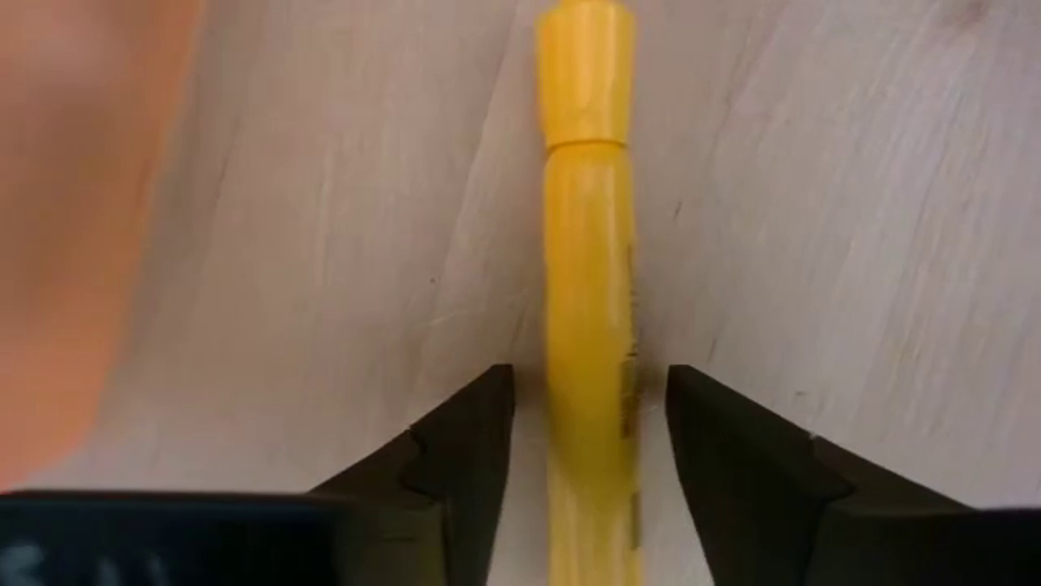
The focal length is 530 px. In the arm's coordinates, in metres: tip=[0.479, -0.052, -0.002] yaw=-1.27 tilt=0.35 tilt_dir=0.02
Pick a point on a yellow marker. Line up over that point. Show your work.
Yellow marker: at (589, 293)
Where the gripper would land: (573, 390)
Gap right in the picture ≈ 0.000 m
Gap up in the picture ≈ 0.020 m
Picture right, in the arm's axes = (cos(yaw), sin(yaw)) = (cos(-1.27), sin(-1.27)) = (0.296, -0.955)
Picture up, in the arm's axes = (-sin(yaw), cos(yaw)) = (0.955, 0.296)
Move = gap right × picture right + gap up × picture up = 0.000 × (0.296, -0.955) + 0.020 × (0.955, 0.296) = (0.019, 0.006) m
Goal = tip + move = (0.479, -0.052) + (0.019, 0.006) = (0.498, -0.046) m
Length of the move = √(0.019² + 0.006²) = 0.01992 m
Lined up before the move (within 0.02 m)? 0.01992 < 0.02, so yes
